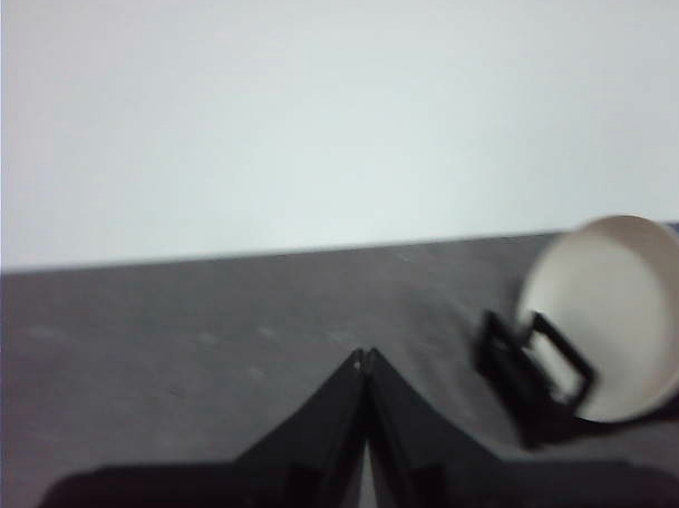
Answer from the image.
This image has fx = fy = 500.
**In this picture, how far from the camera is the plate at pixel (618,284)? No need to be exact.**
~50 cm

**Figure out whether the plate at pixel (618,284) lies left or right of the hand.**
right

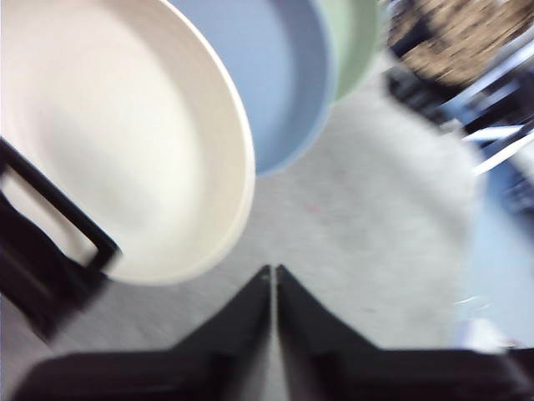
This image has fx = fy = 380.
**In this picture, how far from the camera is the blue plate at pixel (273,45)? No need to be exact.**
~32 cm

